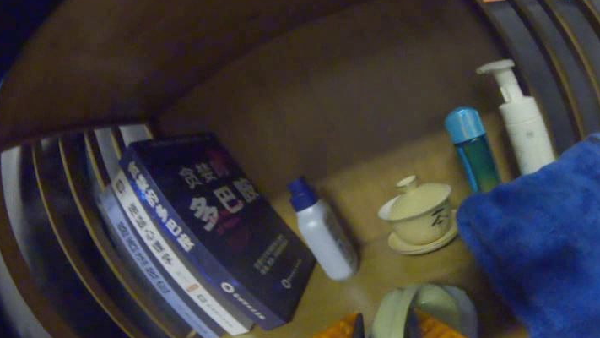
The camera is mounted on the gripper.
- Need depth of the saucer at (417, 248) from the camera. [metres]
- 0.239 metres
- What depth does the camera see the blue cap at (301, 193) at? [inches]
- 11.6 inches
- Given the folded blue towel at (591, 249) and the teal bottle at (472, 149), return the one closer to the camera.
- The folded blue towel
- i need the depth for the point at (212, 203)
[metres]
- 0.301 metres
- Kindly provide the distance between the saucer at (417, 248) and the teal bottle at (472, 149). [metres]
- 0.127 metres
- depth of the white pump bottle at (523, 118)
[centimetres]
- 21.3 centimetres
